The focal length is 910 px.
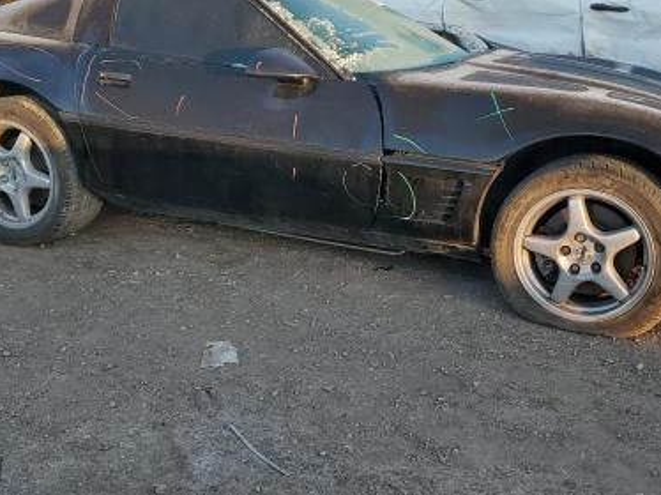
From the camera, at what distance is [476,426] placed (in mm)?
2892

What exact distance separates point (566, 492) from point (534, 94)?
5.52 ft

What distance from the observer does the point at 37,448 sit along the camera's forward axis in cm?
278

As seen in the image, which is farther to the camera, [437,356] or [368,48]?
[368,48]

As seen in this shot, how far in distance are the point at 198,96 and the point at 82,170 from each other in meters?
0.75

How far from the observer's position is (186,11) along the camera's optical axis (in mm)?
4208

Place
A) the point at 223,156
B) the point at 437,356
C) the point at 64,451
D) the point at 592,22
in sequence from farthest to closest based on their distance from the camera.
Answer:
1. the point at 592,22
2. the point at 223,156
3. the point at 437,356
4. the point at 64,451

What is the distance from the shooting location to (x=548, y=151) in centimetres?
359

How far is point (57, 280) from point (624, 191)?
97.1 inches

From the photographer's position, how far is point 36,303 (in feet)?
12.7

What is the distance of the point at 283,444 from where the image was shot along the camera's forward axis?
2.79 meters

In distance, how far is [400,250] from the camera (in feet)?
12.7

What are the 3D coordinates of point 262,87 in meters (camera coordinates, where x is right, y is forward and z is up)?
(-0.29, 3.92, 0.68)

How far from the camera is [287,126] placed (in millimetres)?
3832

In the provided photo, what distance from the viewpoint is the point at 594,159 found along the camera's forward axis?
11.3 feet

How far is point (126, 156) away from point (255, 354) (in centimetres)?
133

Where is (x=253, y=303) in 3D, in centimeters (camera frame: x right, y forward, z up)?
(-32, 385, -23)

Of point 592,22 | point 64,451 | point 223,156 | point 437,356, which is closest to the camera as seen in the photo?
point 64,451

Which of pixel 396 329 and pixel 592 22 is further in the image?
pixel 592 22

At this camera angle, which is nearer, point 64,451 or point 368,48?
point 64,451

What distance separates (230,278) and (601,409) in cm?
181

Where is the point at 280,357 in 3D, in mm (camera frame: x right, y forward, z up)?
(-185, 3366, -407)

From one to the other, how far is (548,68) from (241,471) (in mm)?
2442
